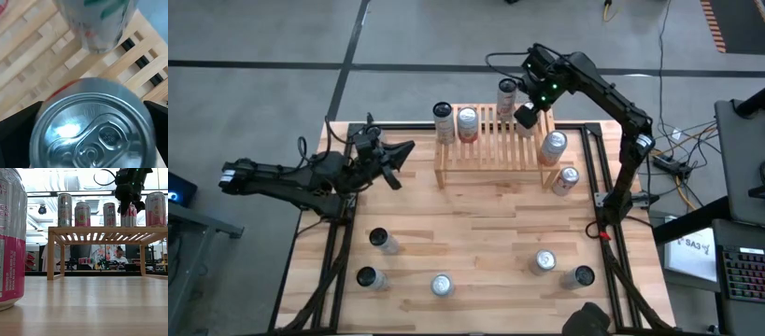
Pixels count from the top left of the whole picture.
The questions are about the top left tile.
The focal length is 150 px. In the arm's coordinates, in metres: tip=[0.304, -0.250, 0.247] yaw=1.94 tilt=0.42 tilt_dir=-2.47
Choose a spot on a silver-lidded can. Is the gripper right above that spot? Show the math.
Silver-lidded can: pixel (93, 126)
Going straight down, the gripper lands at: (96, 108)
Gap right in the picture ≈ 0.000 m
Gap up in the picture ≈ -0.003 m
Picture right, in the arm's axes = (cos(yaw), sin(yaw)) = (cos(1.94), sin(1.94)) = (-0.361, 0.933)
Picture up, in the arm's axes = (-sin(yaw), cos(yaw)) = (-0.933, -0.361)
Move = gap right × picture right + gap up × picture up = 0.000 × (-0.361, 0.933) + (-0.003) × (-0.933, -0.361) = (0.003, 0.001) m
New position = tip + move = (0.304, -0.250) + (0.003, 0.001) = (0.307, -0.249) m
Length of the move = √(0.003² + 0.001²) = 0.003 m
Lined up (within 0.02 m)? 0.003 < 0.02, so yes
